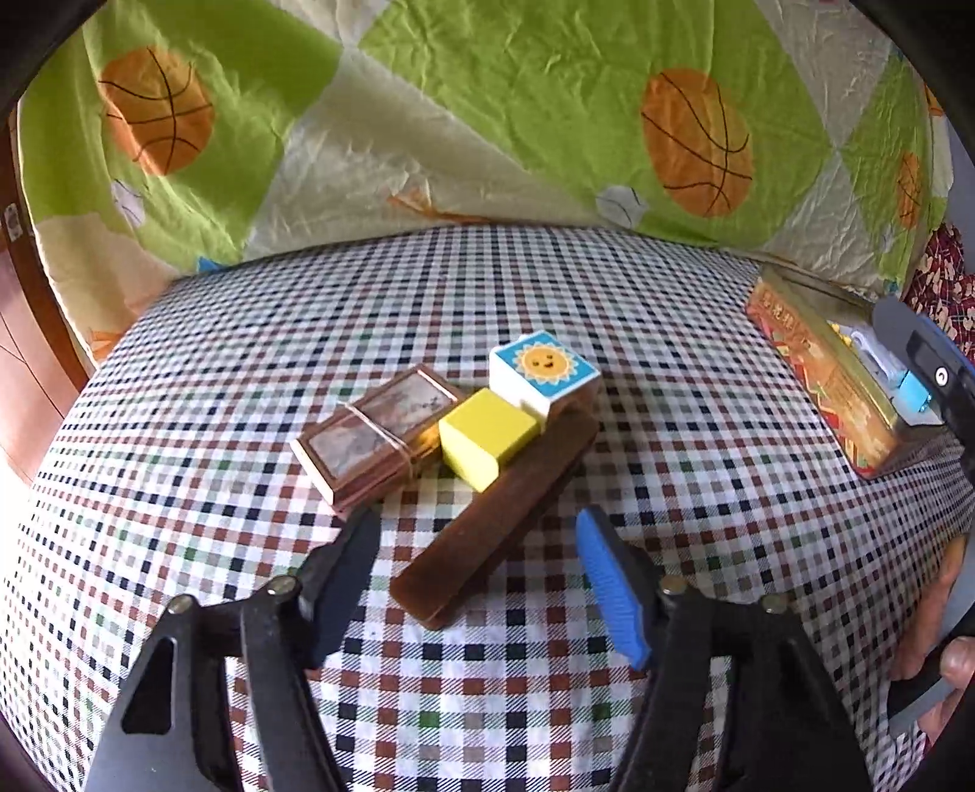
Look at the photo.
### Before the grasp: does the yellow block at (488,436) fit within a 3 inches grip aperture? Answer in JSON.
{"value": true}

### Pick the farther one: the banded brown card deck or the long brown block at (494,506). Answer in JSON.
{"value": "banded brown card deck"}

### Range to the yellow block at (488,436), in inches? Answer in JSON.
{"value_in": 5}

